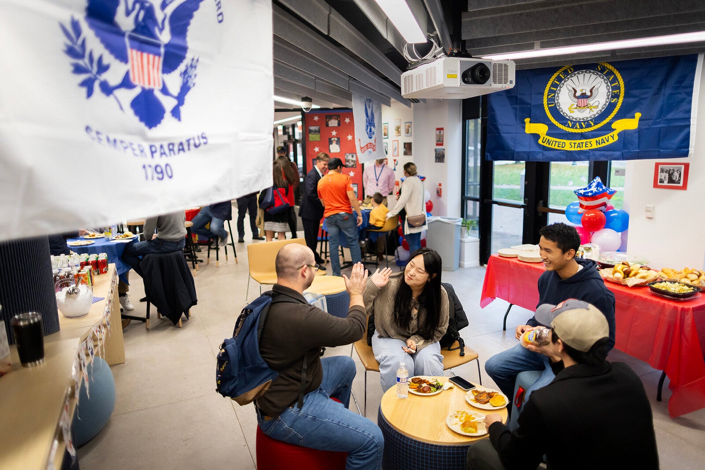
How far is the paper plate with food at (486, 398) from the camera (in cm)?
256.2
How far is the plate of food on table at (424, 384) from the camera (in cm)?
273.6
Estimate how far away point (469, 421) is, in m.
2.377
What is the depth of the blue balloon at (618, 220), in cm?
473.8
